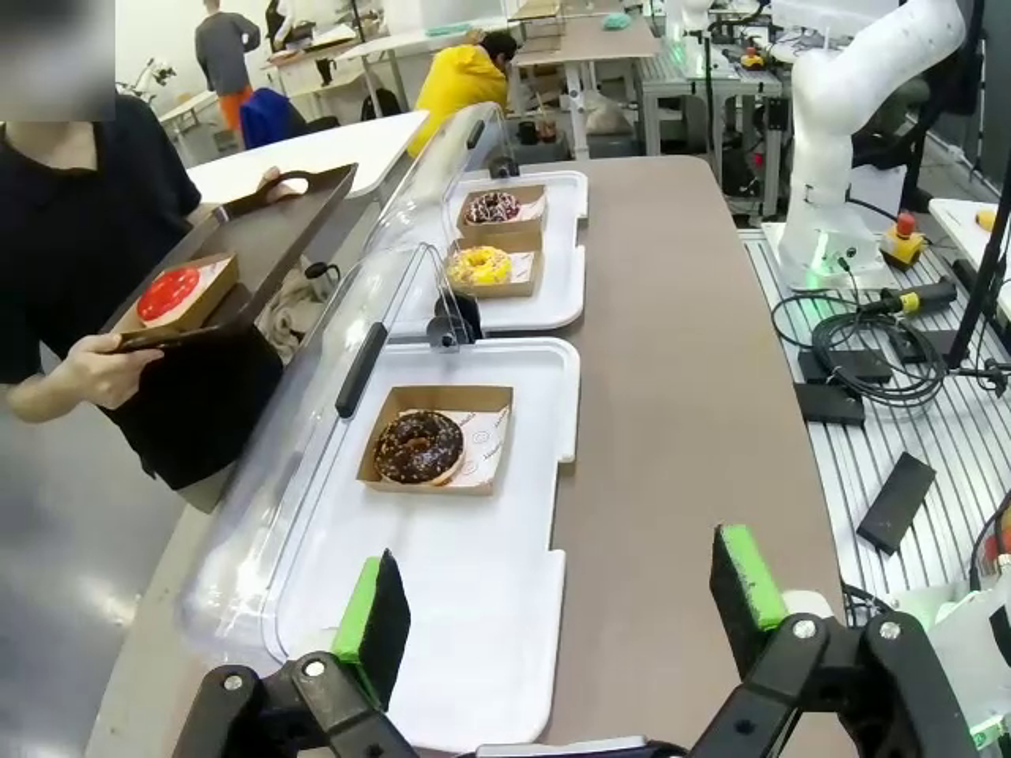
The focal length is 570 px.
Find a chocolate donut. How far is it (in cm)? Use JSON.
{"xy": [419, 449], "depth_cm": 56.8}
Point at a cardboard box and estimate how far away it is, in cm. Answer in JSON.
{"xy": [191, 319], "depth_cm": 55.3}
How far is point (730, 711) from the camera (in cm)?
7.0
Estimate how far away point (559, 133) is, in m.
2.560
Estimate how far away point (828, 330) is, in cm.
82.5
